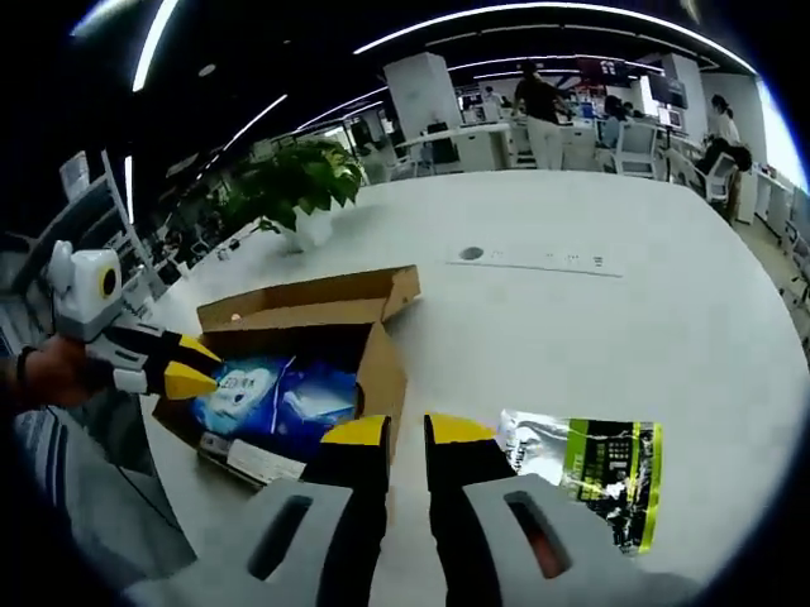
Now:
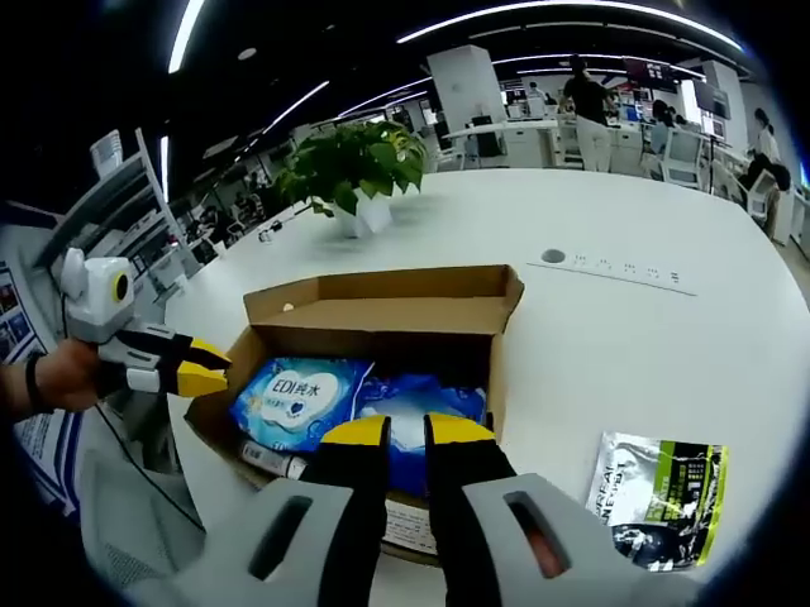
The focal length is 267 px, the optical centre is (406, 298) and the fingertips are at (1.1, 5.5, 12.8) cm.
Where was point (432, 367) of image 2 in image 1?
[339, 356]
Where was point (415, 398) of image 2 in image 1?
[323, 382]
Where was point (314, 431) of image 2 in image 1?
[252, 416]
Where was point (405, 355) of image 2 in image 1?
[318, 347]
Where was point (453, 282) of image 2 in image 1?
[371, 284]
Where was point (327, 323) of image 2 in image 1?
[261, 325]
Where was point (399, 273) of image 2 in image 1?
[326, 280]
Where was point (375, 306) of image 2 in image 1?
[304, 310]
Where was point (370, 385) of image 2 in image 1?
[293, 375]
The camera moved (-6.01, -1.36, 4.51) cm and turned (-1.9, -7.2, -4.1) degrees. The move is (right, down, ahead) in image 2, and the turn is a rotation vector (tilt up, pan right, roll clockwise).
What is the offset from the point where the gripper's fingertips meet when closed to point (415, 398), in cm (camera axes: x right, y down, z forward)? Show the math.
Match in image 1: (323, 382)
Lens distortion: too large to triangulate
Estimated depth ≈ 18.8 cm
Right of the camera ≈ 0.7 cm
Down from the camera ≈ 7.4 cm
Offset = (right, down, depth) - fingertips = (0.7, 7.4, 18.8) - (1.1, 5.5, 12.8) = (-0.4, 1.9, 6.0) cm
Between the fingers? no
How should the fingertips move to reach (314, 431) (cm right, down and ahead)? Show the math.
Match in image 1: (252, 416)
Lens distortion: too large to triangulate
Estimated depth ≈ 20.2 cm
Right of the camera ≈ -8.0 cm
Down from the camera ≈ 11.6 cm
Offset = (right, down, depth) - fingertips = (-8.0, 11.6, 20.2) - (1.1, 5.5, 12.8) = (-9.1, 6.1, 7.4) cm
Between the fingers? no
